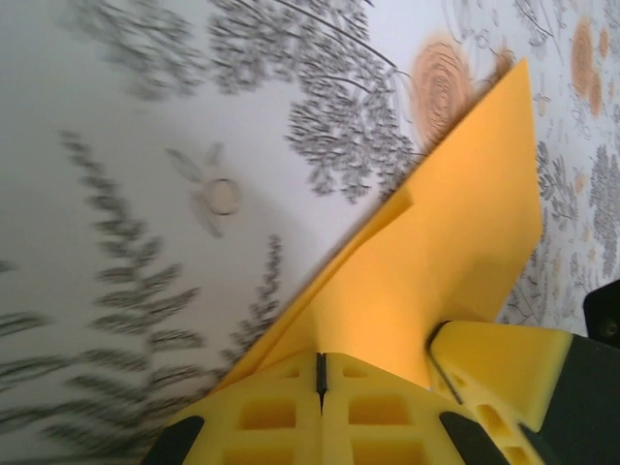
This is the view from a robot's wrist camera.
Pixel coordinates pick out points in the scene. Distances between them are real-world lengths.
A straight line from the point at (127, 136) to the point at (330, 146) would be 0.048 metres long.
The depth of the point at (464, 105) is 0.139 metres.
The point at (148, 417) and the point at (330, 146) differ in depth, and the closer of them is the point at (148, 417).
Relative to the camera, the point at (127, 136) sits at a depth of 0.063 metres.
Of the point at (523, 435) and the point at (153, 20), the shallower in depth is the point at (153, 20).
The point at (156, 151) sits 0.067 metres from the camera.
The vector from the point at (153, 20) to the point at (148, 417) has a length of 0.071 metres.
